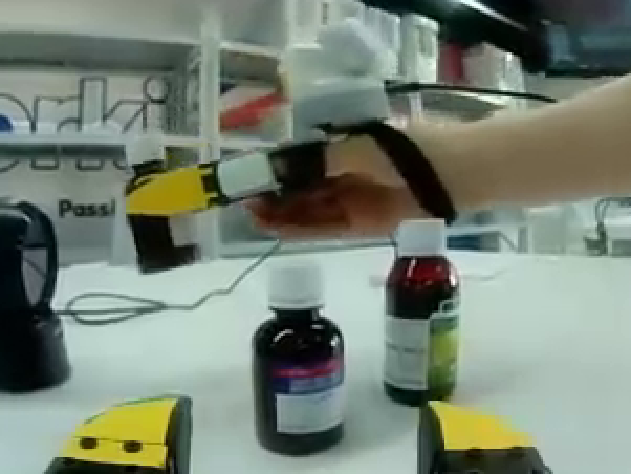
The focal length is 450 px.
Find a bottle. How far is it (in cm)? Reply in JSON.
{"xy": [298, 345], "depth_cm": 20.4}
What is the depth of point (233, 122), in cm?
219.9
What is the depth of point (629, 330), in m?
0.336
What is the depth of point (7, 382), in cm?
25.2
